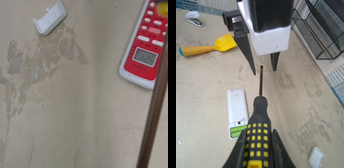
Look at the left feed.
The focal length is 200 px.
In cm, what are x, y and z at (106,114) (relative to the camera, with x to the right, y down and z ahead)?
(3.1, 3.8, 26.1)

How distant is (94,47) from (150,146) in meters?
0.218

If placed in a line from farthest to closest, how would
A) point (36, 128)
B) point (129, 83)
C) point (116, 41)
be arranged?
1. point (36, 128)
2. point (116, 41)
3. point (129, 83)

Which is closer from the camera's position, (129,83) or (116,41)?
(129,83)

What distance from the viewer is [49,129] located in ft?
1.015

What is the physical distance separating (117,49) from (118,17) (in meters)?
0.042

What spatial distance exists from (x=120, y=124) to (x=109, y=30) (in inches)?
4.82

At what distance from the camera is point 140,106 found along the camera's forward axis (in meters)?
0.237

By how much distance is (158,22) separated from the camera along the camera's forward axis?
222 mm

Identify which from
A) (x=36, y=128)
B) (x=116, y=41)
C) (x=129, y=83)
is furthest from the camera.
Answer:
(x=36, y=128)

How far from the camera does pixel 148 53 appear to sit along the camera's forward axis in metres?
0.225

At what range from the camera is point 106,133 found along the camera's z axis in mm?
257

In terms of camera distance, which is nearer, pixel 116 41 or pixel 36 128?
pixel 116 41

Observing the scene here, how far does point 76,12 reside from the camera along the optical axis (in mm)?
317

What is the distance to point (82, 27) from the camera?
30.6 cm

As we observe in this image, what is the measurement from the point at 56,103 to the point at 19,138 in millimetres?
85

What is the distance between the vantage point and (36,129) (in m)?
0.323

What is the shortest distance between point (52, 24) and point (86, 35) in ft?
0.218

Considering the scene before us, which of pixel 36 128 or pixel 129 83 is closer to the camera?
pixel 129 83

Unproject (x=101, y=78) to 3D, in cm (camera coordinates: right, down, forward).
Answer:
(2.6, -0.7, 27.4)

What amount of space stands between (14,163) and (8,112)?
0.256 feet

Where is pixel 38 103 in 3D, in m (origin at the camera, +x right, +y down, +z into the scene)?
(-0.067, 0.029, 0.330)

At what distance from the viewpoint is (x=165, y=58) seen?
6.8 cm
